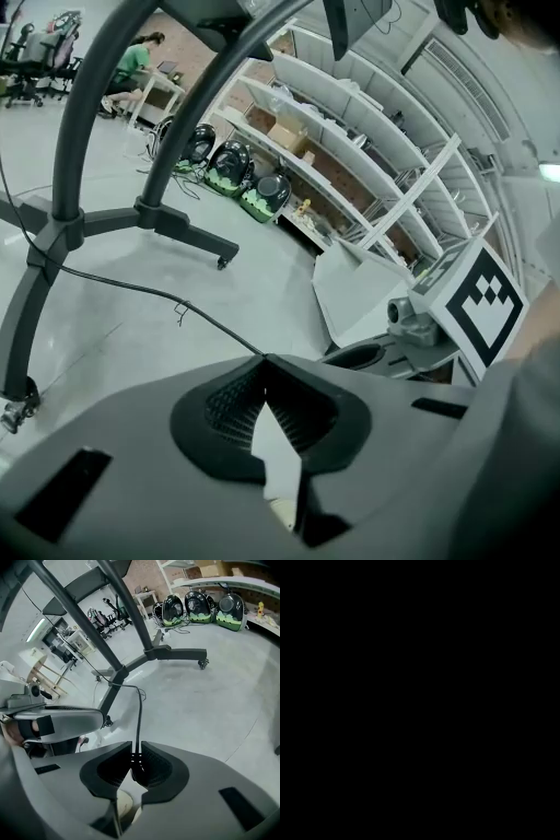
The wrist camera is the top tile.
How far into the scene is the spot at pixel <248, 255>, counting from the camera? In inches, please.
approximately 30.8 in
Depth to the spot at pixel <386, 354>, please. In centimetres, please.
approximately 11.7 cm
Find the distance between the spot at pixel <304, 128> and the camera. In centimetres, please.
approximately 113.7 cm
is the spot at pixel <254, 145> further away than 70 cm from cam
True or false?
true
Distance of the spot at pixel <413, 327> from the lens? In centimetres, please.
approximately 10.4 cm
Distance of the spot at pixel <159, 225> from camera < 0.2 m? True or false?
false
